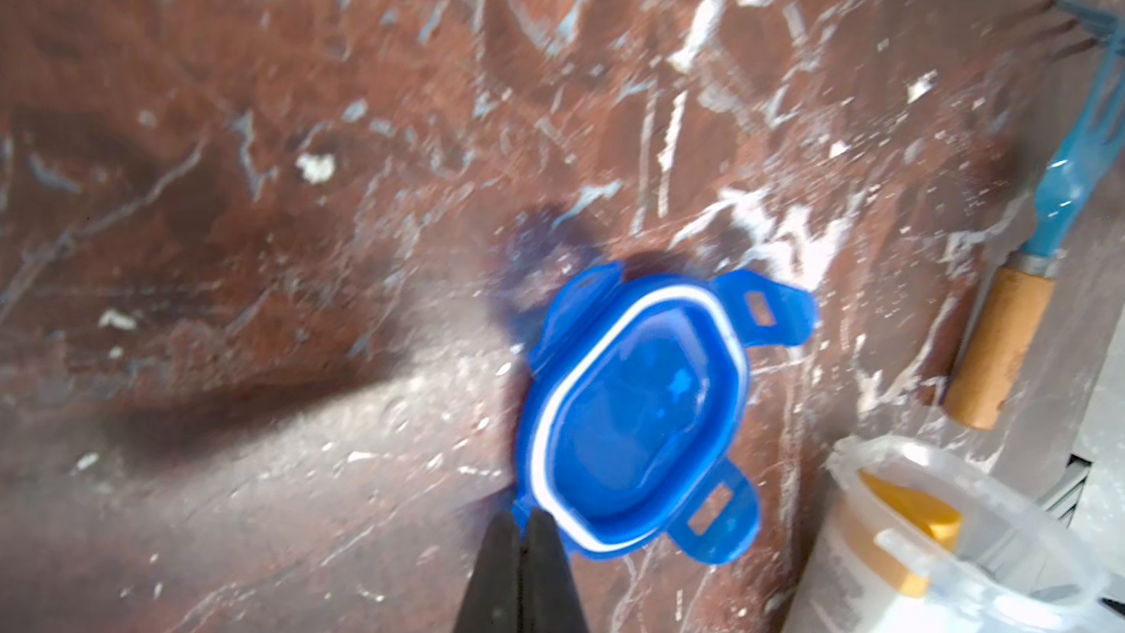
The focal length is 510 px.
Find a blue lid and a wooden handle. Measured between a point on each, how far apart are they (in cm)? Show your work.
Blue lid: at (638, 359), depth ~ 15.4 cm
Wooden handle: at (1018, 299), depth ~ 25.3 cm
Offset across the image ~ 21.2 cm
Depth offset = 25.3 - 15.4 = 9.9 cm
Distance = sqrt(offset across the image**2 + depth offset**2) = sqrt(21.2**2 + 9.9**2) = 23.4 cm
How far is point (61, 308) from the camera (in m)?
0.086
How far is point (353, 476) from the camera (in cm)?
12.0
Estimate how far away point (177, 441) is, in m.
0.100
